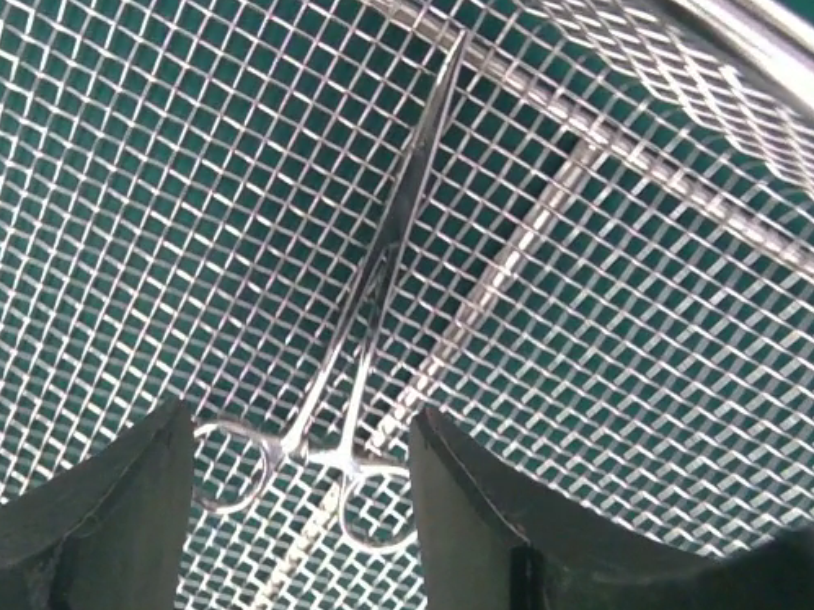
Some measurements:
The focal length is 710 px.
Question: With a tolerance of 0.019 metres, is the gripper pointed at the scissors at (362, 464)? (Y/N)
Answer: N

